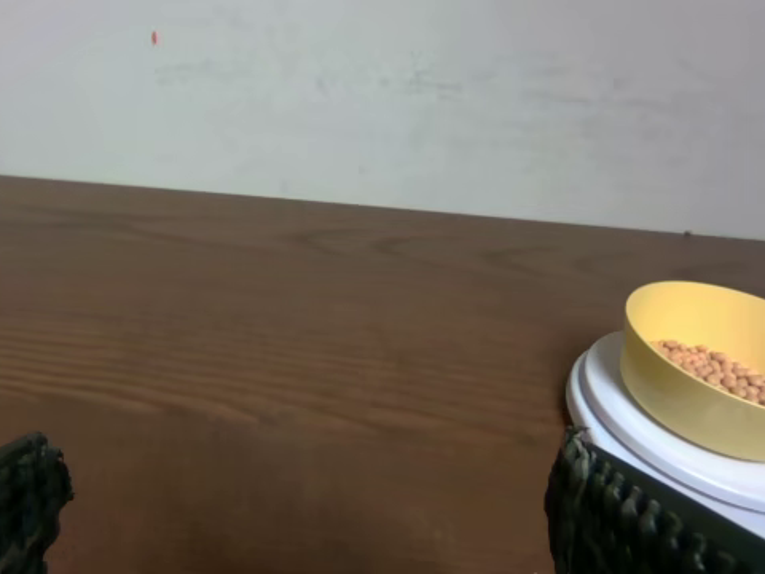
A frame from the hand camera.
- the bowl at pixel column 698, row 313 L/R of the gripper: right
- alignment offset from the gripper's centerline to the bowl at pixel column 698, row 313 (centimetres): right 24.7; down 8.6
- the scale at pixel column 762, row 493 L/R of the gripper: right
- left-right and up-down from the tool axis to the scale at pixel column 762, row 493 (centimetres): right 22.8; down 13.4
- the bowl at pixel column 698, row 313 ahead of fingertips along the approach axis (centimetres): 21.6
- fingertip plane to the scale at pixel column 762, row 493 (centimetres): 11.6
